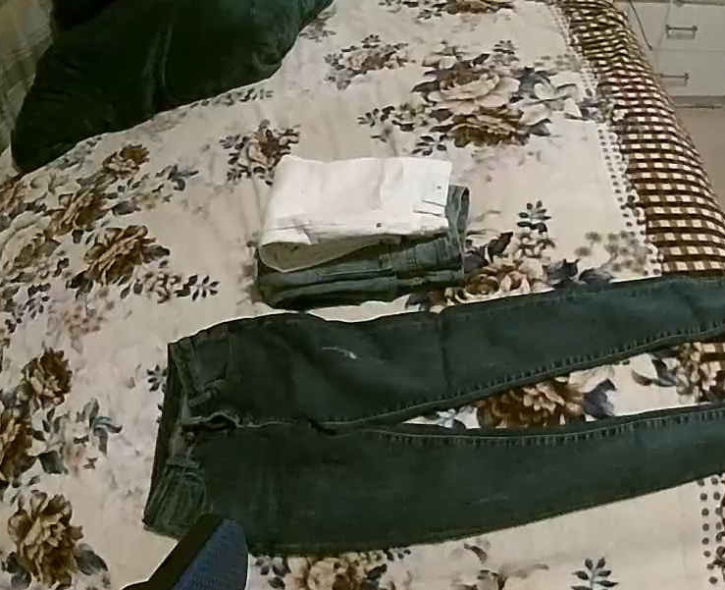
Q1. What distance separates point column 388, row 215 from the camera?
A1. Around 0.86 m.

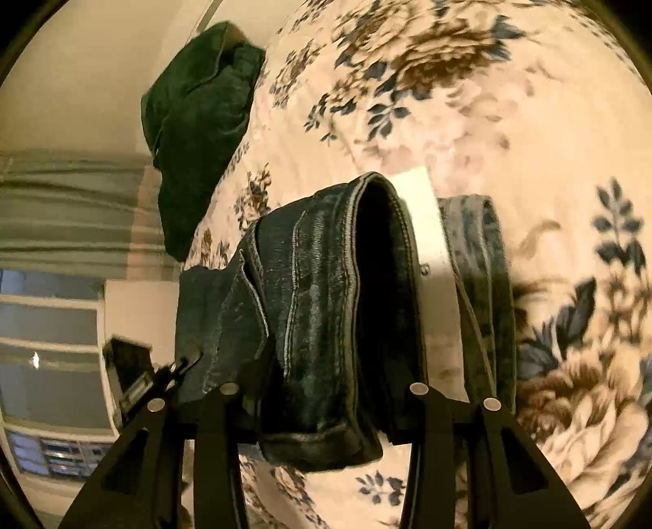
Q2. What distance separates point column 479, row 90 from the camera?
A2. Around 0.22 m.

